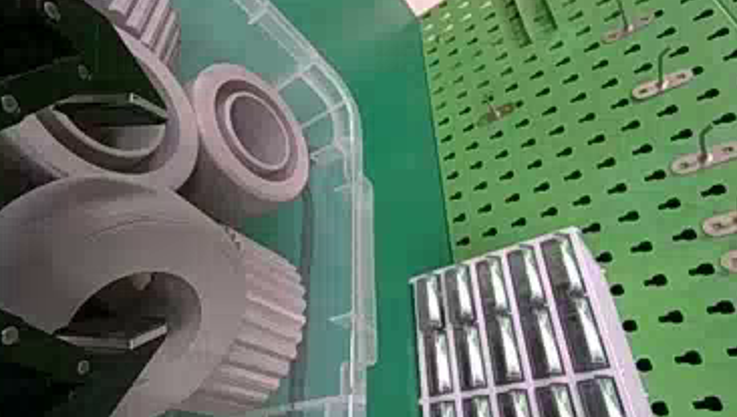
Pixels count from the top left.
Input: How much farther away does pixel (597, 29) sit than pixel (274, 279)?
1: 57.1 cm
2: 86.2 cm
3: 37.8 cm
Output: 1
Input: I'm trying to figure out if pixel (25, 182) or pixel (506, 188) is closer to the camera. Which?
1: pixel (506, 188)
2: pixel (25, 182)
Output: 2
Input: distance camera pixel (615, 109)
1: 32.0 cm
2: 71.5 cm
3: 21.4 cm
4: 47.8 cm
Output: 2
